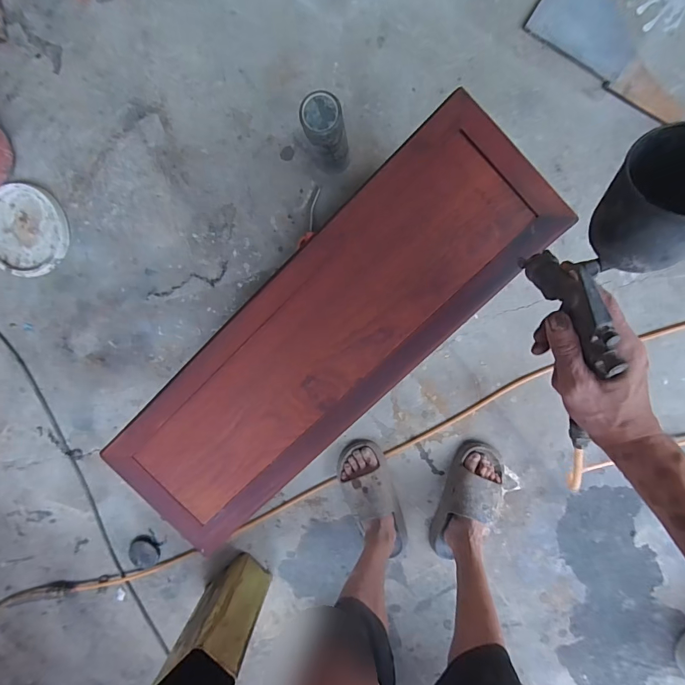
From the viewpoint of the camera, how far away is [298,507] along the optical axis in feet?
3.057

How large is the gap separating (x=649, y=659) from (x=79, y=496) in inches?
54.31

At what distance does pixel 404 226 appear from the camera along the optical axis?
1.633 ft

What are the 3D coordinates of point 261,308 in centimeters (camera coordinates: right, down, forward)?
(-10.9, -4.6, 52.9)

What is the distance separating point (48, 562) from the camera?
3.229ft

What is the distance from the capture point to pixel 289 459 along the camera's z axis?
561mm

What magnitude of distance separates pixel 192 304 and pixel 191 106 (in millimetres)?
411

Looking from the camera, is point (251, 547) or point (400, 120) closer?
point (400, 120)

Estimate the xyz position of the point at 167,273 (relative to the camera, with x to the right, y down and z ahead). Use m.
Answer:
(-0.387, -0.152, 0.868)

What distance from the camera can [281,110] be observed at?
2.641 feet

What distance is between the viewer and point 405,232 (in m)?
0.499

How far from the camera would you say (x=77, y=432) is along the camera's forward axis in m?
0.926

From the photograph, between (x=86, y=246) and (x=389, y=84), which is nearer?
(x=389, y=84)

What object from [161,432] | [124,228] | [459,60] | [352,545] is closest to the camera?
[161,432]

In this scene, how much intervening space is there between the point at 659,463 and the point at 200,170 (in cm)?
88.6

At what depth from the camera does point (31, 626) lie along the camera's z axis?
3.293 feet

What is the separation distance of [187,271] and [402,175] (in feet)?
1.846

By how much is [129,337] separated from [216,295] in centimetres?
22.6

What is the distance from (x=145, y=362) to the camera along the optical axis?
89.7cm

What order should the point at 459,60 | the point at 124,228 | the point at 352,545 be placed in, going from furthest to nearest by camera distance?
the point at 352,545 → the point at 124,228 → the point at 459,60

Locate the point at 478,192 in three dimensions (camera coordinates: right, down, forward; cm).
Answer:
(17.0, -18.7, 48.9)

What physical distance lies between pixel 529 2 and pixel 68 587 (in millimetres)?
1650
